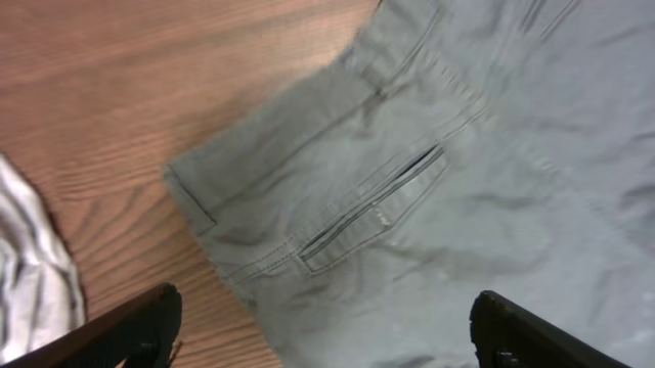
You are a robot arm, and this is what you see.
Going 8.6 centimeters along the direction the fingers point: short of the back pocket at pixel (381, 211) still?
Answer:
Yes.
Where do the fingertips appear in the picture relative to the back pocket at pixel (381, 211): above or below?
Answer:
Below.
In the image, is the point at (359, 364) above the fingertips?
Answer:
No.
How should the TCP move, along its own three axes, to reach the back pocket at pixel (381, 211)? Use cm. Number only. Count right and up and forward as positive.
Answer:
(4.1, -6.1, 15.5)
